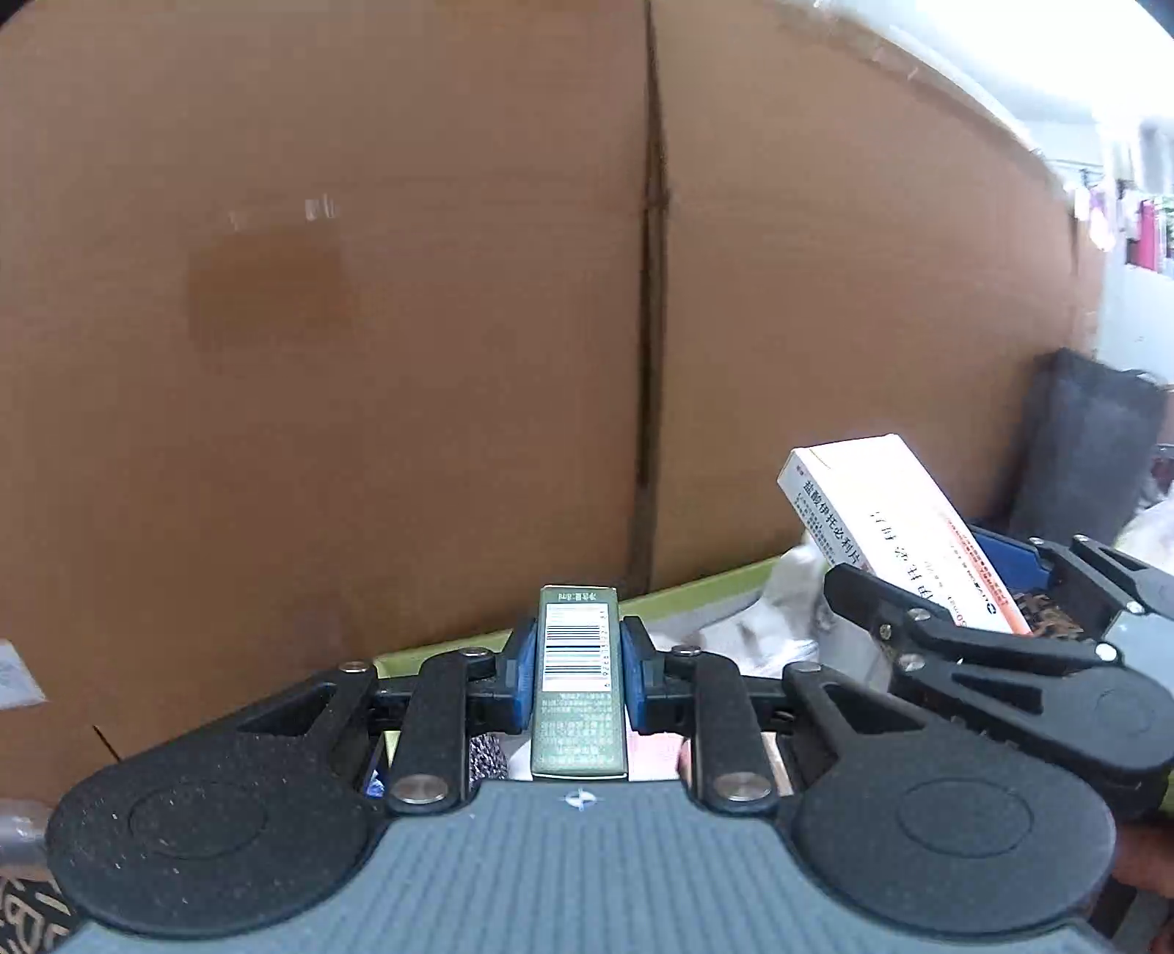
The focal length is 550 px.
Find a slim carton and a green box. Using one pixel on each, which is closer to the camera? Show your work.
Slim carton: at (580, 698), depth ≈ 10.7 cm
Green box: at (705, 588), depth ≈ 31.0 cm
Comparison: 10.7 < 31.0
Closer: slim carton
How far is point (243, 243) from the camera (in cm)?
16.0
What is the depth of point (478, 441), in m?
0.240
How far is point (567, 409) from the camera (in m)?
0.254
